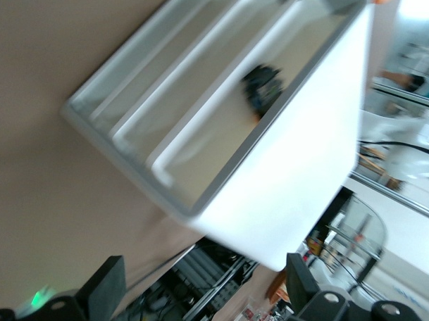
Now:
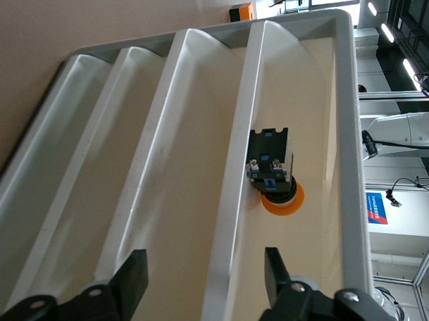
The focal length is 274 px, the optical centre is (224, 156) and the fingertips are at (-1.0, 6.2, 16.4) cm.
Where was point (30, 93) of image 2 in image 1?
[153, 0]
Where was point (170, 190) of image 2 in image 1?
[198, 82]
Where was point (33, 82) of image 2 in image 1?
out of view
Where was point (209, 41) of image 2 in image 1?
out of view
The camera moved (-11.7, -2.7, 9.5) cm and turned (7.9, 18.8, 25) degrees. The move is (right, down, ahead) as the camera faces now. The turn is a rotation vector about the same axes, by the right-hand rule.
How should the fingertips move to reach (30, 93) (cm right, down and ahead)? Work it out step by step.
Match in image 1: (153, 0)
Lens distortion: small
With the camera's turn undone = (153, 0) rotated by (-7.9, -18.8, -25) degrees = (-9, 91)
Shift in x = -9 - 30 = -39 px
Pixels from centre = -9 - 224 = -233 px
Depth = (focal length · move right - pixels from centre · move ahead) / shift = (274 · (-11.7) - (-233) · 9.5) / (-39) = (-3205.8 - (-2213.5)) / (-39) = -992.3 / (-39) = 25.4 cm
Right of the camera ≈ -18.2 cm
Down from the camera ≈ -6.0 cm
Offset = (right, down, depth) - fingertips = (-18.2, -6.0, 25.4) - (-1.0, 6.2, 16.4) = (-17.2, -12.2, 9.0) cm
Is that point where the fingertips would close? no
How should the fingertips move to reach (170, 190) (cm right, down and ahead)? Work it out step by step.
Match in image 1: (198, 82)
Lens distortion: small
With the camera's turn undone = (198, 82) rotated by (-7.9, -18.8, -25) degrees = (81, 155)
Shift in x = 81 - 170 = -89 px
Pixels from centre = 81 - 224 = -143 px
Depth = (focal length · move right - pixels from centre · move ahead) / shift = (274 · (-11.7) - (-143) · 9.5) / (-89) = (-3205.8 - (-1358.5)) / (-89) = -1847.3 / (-89) = 20.8 cm
Right of the camera = (x - centre x) · depth / focal length = (170 - 224) · 20.8 / 274 = -4.1 cm
Down from the camera = (y - centre y) · depth / focal length = (190 - 156) · 20.8 / 274 = 2.6 cm
Offset = (right, down, depth) - fingertips = (-4.1, 2.6, 20.8) - (-1.0, 6.2, 16.4) = (-3.1, -3.6, 4.4) cm
Is that point where the fingertips would close? no
